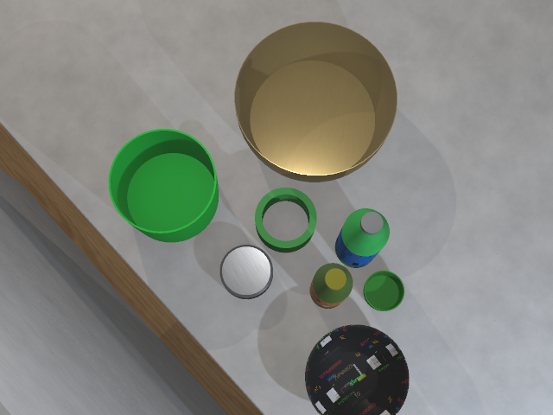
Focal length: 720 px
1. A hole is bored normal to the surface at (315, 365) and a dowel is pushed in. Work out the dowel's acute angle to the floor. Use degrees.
38
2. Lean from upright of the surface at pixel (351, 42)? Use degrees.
6
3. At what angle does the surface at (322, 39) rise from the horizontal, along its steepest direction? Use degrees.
80
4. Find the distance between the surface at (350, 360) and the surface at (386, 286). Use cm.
13.2
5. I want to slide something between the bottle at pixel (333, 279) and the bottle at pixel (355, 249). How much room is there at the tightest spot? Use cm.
2.1
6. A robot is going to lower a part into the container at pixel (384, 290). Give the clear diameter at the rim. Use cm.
6.0
